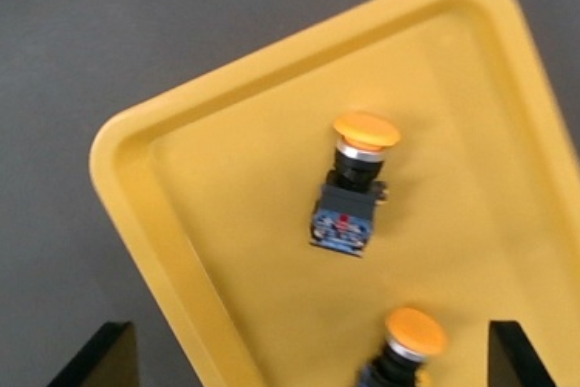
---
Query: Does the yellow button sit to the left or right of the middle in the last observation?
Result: Right
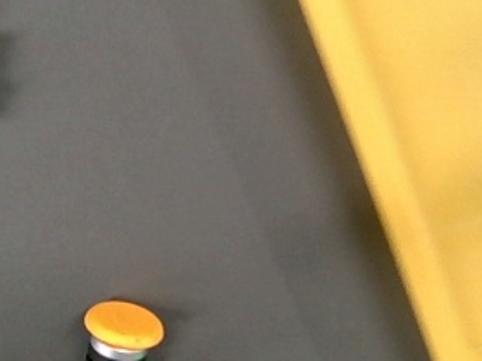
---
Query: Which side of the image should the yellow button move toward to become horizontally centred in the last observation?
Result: Right
